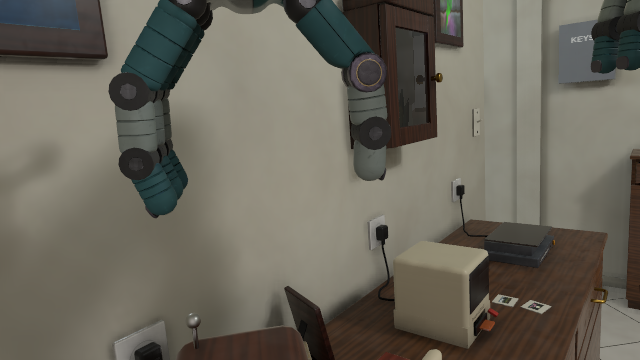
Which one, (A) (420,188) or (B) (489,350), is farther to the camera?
(A) (420,188)

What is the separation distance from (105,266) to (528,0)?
305.9 cm

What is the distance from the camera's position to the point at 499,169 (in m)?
3.16

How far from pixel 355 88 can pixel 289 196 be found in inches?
22.50

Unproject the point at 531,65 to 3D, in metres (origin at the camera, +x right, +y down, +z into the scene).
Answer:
(1.417, -0.767, 2.877)

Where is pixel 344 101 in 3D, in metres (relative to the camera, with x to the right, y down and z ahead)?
(0.062, -0.198, 1.082)

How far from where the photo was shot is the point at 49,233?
56.5cm

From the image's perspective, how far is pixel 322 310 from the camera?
1046mm

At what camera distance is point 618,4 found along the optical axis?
472mm

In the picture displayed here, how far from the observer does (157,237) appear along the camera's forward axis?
0.69m

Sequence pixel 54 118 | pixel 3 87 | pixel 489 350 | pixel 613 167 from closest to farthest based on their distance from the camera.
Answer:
pixel 3 87 → pixel 54 118 → pixel 489 350 → pixel 613 167

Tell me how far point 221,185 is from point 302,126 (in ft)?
0.84

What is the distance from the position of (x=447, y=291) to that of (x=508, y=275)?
43.9 cm

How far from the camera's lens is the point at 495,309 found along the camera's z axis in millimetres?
1039

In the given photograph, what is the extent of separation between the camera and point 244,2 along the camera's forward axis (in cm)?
36.2

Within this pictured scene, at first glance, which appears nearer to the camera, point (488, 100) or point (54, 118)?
point (54, 118)

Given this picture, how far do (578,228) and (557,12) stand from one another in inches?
56.44

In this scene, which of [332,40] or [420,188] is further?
[420,188]

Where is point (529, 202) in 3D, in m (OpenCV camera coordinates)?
(1.482, 0.159, 3.037)

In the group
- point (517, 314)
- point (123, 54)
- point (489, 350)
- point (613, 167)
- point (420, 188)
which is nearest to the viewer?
point (123, 54)

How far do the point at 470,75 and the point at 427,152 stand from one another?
52.4 cm

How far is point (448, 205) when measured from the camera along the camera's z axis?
1662 mm

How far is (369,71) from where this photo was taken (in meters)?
0.37
